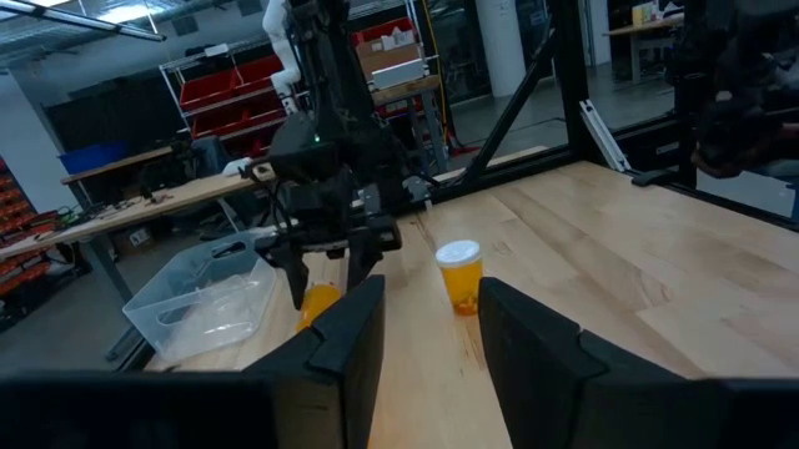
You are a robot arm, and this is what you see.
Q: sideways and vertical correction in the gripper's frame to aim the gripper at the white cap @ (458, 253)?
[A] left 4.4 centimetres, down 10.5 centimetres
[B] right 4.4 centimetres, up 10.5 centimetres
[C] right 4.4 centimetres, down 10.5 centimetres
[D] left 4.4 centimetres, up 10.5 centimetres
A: [C]
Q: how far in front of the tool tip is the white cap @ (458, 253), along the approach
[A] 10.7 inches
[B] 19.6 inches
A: [A]
